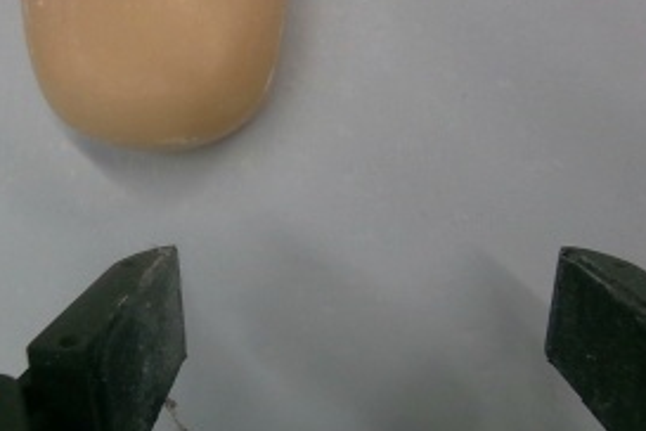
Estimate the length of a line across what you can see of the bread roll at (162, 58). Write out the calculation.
Physical size: about 5.1 cm
Edge pixels: (31, 58), (278, 58)
Size in pixels = 278 - 31 = 247 px
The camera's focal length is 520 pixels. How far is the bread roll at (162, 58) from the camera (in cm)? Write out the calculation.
Depth = focal length * physical size / size in pixels = 520 * 5.1 / 247 = 10.7 cm
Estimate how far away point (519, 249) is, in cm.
11.5
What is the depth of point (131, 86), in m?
0.10
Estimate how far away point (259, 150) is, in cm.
12.1
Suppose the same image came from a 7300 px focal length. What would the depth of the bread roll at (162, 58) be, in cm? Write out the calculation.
Depth = focal length * physical size / size in pixels = 7300 * 5.1 / 247 = 150.7 cm
